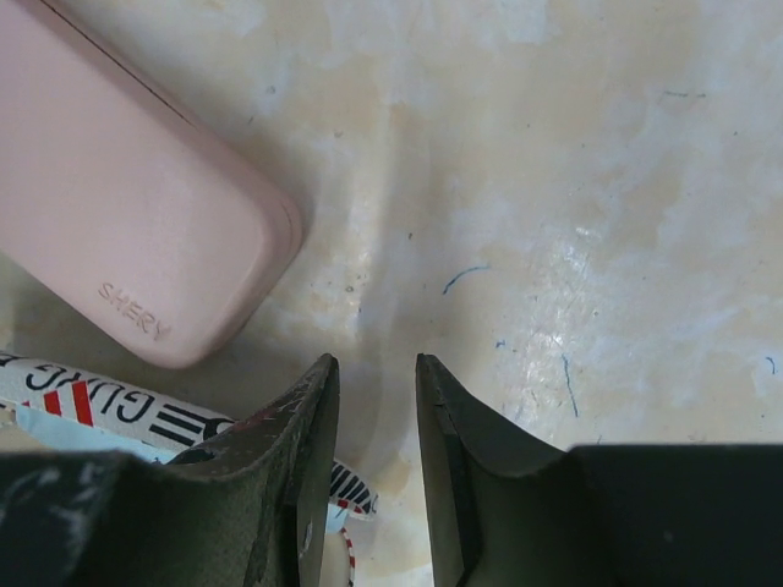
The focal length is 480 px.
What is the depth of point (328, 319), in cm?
17.5
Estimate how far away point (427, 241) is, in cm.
16.3
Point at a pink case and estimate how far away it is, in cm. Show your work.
Pixel: (144, 223)
Edge pixels: (30, 273), (170, 102)
Apparent span = sqrt((170 - 30)^2 + (273 - 102)^2) = 221 px
True span ≈ 7.0 cm
Distance from the camera = focal length * true span / apparent span = 480 * 7.0 / 221 = 15.2 cm
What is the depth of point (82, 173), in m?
0.140
